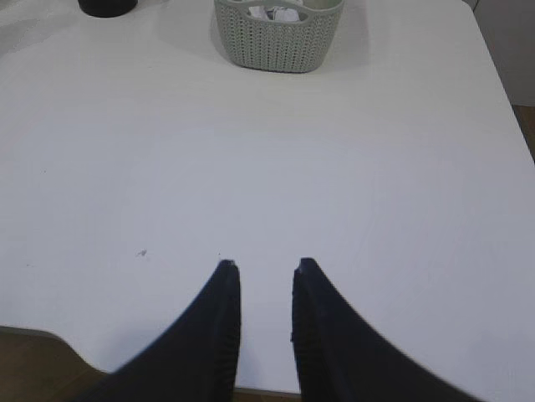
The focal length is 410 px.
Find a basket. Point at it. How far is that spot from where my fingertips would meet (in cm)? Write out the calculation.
Where the fingertips would meet: at (265, 271), depth ≈ 12.1 cm
Basket: at (257, 43), depth ≈ 47.5 cm
Ahead = object depth - fingertip depth = 47.5 - 12.1 = 35.4 cm
Right of the fingertips ≈ -1.3 cm
Down from the fingertips ≈ -18.8 cm
Straight-line distance = √(ahead² + right² + down²) = √(35.4² + (-1.3)² + (-18.8)²) = 40.1 cm
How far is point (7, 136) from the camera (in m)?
0.43
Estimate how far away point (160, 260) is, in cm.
35.3
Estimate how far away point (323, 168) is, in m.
0.42
